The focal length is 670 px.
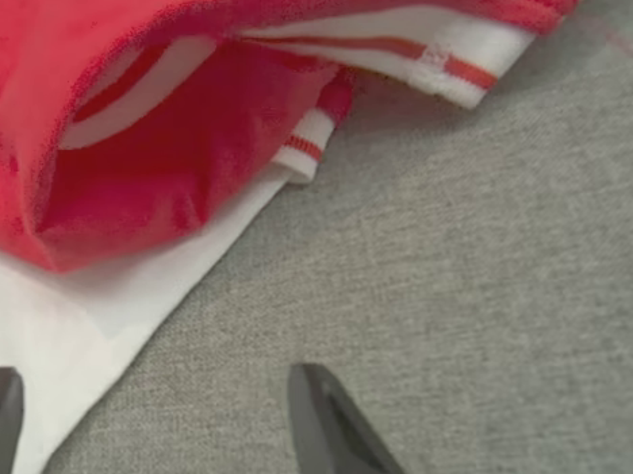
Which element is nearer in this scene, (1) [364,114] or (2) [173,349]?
(2) [173,349]

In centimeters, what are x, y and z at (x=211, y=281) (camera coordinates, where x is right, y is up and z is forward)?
(-2.3, -1.0, 15.1)

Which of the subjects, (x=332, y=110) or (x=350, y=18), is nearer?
(x=350, y=18)

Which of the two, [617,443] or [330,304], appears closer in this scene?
[617,443]

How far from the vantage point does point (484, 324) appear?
0.445ft

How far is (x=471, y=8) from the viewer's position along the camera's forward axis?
0.152 metres

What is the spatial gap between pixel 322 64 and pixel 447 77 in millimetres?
26

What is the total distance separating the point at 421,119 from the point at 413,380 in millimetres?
64

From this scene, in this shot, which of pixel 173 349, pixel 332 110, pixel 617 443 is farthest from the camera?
pixel 332 110

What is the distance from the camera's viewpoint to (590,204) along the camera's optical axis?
0.482ft

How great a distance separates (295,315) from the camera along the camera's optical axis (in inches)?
5.61

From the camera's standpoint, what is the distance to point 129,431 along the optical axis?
0.133m

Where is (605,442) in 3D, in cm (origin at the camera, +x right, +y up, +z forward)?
(4.6, -3.4, 12.1)

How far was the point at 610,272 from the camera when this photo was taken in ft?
0.453

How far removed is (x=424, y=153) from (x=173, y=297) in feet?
0.208

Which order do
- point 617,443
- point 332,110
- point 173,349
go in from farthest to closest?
point 332,110 → point 173,349 → point 617,443

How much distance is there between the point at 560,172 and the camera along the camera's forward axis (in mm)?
153

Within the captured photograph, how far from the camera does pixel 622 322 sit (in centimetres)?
13.2

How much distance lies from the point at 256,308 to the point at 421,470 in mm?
47

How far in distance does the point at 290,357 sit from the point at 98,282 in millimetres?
49

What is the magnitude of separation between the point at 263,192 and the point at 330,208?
0.016m

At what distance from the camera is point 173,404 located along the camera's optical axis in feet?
0.444

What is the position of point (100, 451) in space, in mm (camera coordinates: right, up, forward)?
(-44, -45, 132)
